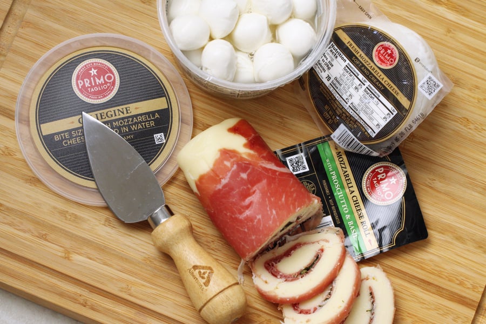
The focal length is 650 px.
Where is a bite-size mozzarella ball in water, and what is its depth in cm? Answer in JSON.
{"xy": [296, 36], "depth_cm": 40.5}
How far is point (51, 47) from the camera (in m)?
0.438
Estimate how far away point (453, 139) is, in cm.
45.6
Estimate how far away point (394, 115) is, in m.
0.427
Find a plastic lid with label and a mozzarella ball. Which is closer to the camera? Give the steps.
Plastic lid with label: pixel (108, 98), depth ≈ 43.8 cm
Mozzarella ball: pixel (219, 59), depth ≈ 39.4 cm
Compare the depths: 39.4 < 43.8
Closer to the camera: mozzarella ball
